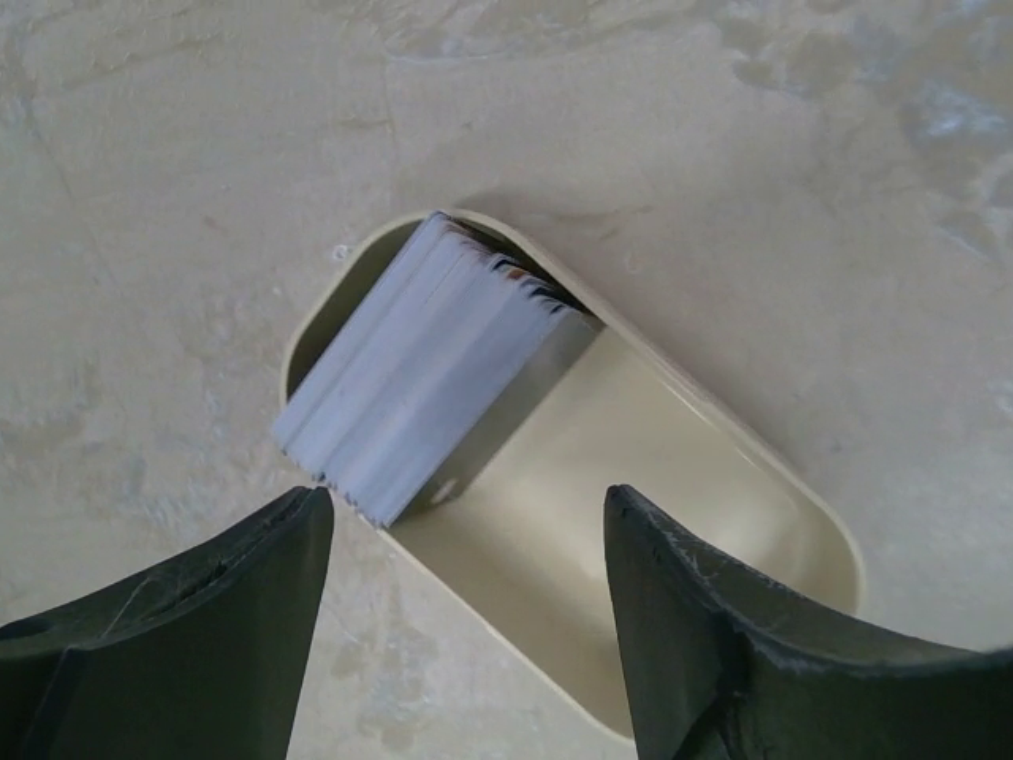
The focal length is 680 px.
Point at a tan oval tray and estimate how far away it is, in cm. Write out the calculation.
Position in the image: (627, 426)
Edge pixels: (475, 613), (684, 375)
Apparent size = sqrt((684 - 475)^2 + (613 - 375)^2) = 317 px
Real size ≈ 10.5 cm
Depth = focal length * real size / apparent size = 680 * 10.5 / 317 = 22.5 cm
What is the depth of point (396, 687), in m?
0.279
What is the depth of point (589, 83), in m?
0.224
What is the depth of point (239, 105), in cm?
24.9
